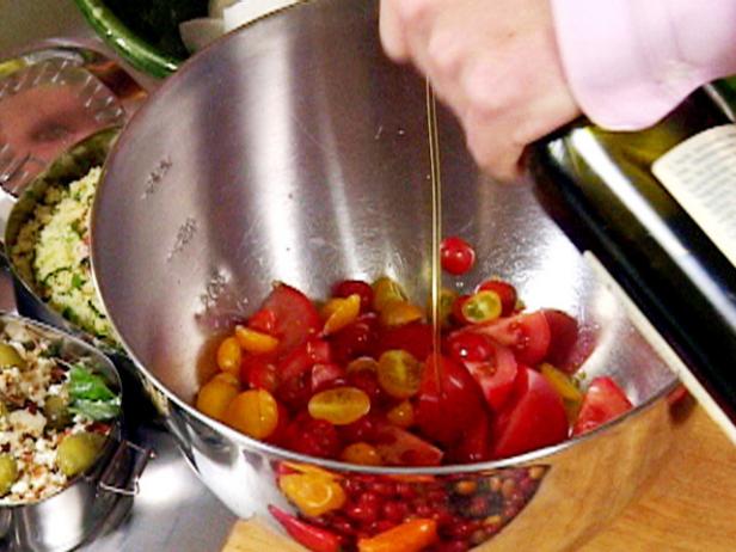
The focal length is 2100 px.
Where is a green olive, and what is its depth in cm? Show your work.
Pixel: (79, 452)
Edge pixels: (60, 468), (103, 435)
Size in the image = sqrt((103 - 60)^2 + (468 - 435)^2) = 54 px
Physical size: about 3.0 cm
Distance from the camera = focal length * physical size / size in the image = 2100 * 3.0 / 54 = 116.7 cm
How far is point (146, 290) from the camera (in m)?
1.108
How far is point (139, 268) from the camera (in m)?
1.101
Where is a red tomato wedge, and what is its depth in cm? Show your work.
Pixel: (529, 417)
Edge pixels: (507, 457), (547, 382)
Size in the image = sqrt((547 - 507)^2 + (457 - 382)^2) = 85 px
Physical size: about 4.3 cm
Distance from the camera = focal length * physical size / size in the image = 2100 * 4.3 / 85 = 106.2 cm
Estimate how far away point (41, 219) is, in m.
1.284
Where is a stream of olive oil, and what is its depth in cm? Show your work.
Pixel: (434, 222)
Edge pixels: (427, 81), (439, 385)
Size in the image = sqrt((439 - 427)^2 + (385 - 81)^2) = 304 px
Physical size: about 17.2 cm
Distance from the camera = focal length * physical size / size in the image = 2100 * 17.2 / 304 = 118.8 cm
